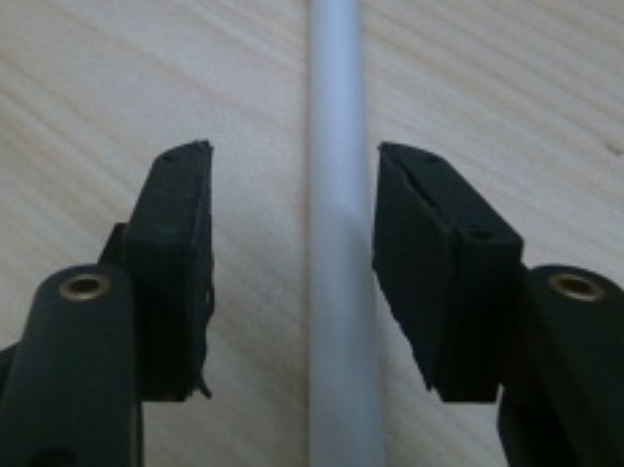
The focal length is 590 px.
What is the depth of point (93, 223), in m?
0.123
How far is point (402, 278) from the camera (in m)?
0.083
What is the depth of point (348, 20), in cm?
14.6
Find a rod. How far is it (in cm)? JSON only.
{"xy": [337, 31], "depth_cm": 14.4}
